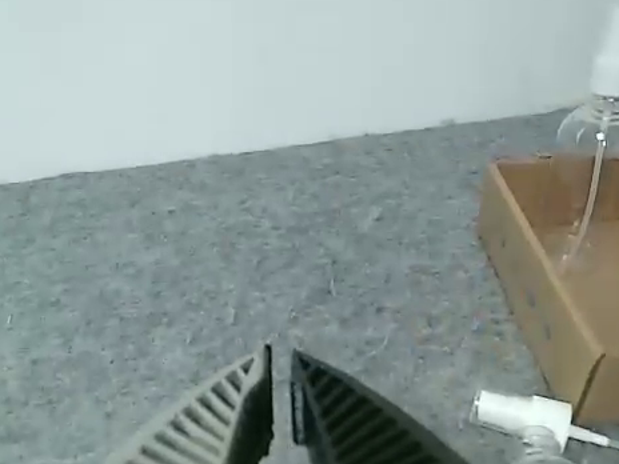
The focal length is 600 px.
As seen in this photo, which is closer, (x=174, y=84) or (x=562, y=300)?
(x=562, y=300)

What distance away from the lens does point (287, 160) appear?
1.898ft

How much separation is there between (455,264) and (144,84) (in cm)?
33.7

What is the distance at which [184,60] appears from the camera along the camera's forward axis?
57.5cm

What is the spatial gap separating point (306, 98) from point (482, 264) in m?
0.263

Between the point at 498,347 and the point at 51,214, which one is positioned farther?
the point at 51,214

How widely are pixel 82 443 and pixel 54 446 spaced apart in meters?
0.016

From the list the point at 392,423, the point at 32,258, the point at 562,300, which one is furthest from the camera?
the point at 32,258

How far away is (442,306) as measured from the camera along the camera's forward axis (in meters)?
0.420

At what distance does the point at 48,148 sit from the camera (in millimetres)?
606

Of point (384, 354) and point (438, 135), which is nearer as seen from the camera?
point (384, 354)

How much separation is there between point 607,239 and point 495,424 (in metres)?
0.206

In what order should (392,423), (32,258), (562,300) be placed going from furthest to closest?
1. (32,258)
2. (562,300)
3. (392,423)

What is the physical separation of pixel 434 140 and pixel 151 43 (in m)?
0.277

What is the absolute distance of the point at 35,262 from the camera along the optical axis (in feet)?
1.605

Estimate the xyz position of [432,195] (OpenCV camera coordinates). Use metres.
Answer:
(0.107, -0.032, 0.519)

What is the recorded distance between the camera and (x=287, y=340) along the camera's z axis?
406 mm

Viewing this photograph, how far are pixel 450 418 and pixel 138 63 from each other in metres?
0.421

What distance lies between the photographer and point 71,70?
0.566 m

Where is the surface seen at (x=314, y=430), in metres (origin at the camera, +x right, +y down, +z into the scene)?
(0.001, 0.037, 0.110)

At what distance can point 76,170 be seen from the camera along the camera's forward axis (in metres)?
0.621

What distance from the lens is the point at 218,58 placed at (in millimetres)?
578

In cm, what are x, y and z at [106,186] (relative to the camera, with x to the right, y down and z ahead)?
(-18.7, -4.2, 56.8)
